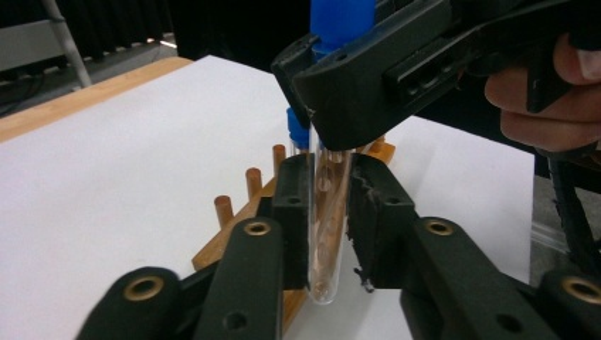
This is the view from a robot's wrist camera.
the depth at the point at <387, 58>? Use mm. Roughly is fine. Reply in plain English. The camera is 75 millimeters from the point at <387, 58>.
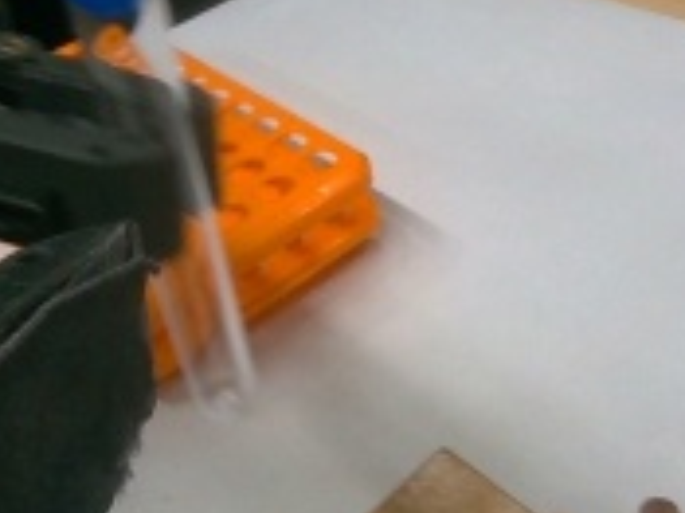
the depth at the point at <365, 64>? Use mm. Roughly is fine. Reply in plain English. The camera is 517 millimeters from the point at <365, 64>.
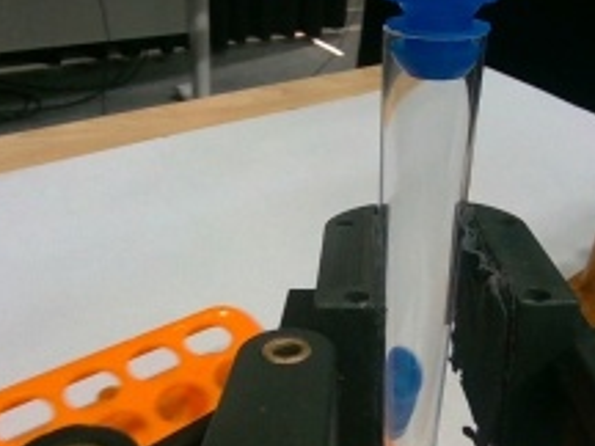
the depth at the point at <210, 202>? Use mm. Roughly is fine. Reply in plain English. The camera is 410 millimeters from the point at <210, 202>.
